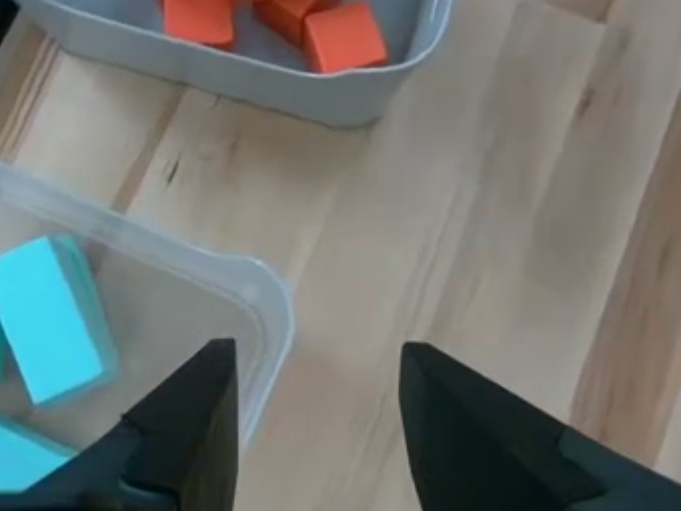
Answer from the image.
Input: Quick one: depth of the point at x=537, y=399? Answer in a sentence.
Output: The camera is 29.7 centimeters from the point at x=537, y=399.
Input: Kindly provide the distance between the point at x=623, y=389 and the point at x=537, y=399. Tell me briefly.
Output: roughly 3.9 centimeters
Input: Judging from the image, how far is the point at x=355, y=137 from the point at x=31, y=299? Tell me briefly.
Output: roughly 16.3 centimeters
Input: I'd like to know how much farther the point at x=355, y=459 is than the point at x=31, y=299 from where the camera is. Tell me briefly.
Output: By about 4.6 centimeters.
Input: i need the depth for the point at x=623, y=389
Tell me briefly.
Output: Looks like 30.1 centimeters.
Input: I'd like the distance from the camera to the point at x=395, y=155. Answer in a sentence.
Output: The point at x=395, y=155 sits about 31.2 centimeters away.
Input: How far off is the point at x=355, y=459 from the point at x=143, y=77? Answer in a sentence.
Output: That's roughly 20.5 centimeters.
